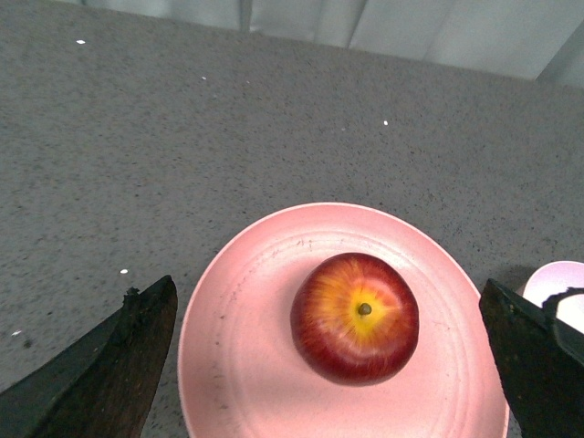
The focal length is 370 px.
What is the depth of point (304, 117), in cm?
38.6
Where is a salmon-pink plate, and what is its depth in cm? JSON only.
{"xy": [246, 383], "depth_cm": 24.3}
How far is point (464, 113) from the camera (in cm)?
43.3
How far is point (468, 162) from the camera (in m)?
0.39
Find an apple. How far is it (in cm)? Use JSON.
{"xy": [353, 315], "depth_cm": 20.8}
